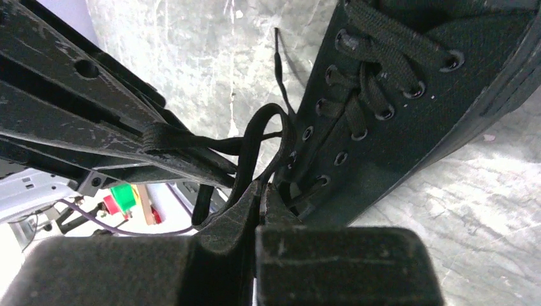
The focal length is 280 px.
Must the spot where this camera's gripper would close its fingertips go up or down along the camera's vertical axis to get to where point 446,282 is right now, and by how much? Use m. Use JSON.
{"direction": "down", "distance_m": 0.071}

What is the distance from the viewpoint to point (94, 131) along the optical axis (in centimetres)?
11.9

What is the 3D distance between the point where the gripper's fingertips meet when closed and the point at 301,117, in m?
0.04

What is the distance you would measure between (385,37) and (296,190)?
8.9 cm

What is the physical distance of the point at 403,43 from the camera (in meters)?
0.10

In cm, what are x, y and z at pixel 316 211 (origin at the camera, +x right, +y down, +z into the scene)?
(2.5, 3.7, 17.3)

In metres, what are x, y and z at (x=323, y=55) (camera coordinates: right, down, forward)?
(0.023, -0.047, 0.135)

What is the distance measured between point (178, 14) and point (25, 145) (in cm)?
23.9

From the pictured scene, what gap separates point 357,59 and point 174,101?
1.168ft

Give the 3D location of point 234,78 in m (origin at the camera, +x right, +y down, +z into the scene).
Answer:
(-0.041, -0.073, 0.278)

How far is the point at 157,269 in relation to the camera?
1.25 inches

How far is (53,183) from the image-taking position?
1.304 ft

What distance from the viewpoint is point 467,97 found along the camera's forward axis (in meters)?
0.11

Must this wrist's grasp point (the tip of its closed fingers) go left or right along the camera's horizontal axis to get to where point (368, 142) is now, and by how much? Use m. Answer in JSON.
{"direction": "right", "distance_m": 0.052}

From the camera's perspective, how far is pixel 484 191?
0.15 m

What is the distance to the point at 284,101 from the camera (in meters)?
0.24

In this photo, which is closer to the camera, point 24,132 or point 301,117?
point 24,132

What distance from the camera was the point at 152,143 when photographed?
0.12 m

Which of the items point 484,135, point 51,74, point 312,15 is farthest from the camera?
point 312,15

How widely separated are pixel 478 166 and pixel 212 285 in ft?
0.51

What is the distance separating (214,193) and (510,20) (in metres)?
0.41

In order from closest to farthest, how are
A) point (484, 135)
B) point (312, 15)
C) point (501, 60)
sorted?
1. point (501, 60)
2. point (484, 135)
3. point (312, 15)

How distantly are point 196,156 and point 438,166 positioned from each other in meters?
0.14

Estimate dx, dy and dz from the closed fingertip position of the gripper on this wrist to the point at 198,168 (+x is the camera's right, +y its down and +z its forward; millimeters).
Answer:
(-31, -11, -18)

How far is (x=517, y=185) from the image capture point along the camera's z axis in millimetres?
135

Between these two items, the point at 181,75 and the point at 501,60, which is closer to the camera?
the point at 501,60

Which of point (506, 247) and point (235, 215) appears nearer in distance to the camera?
point (235, 215)
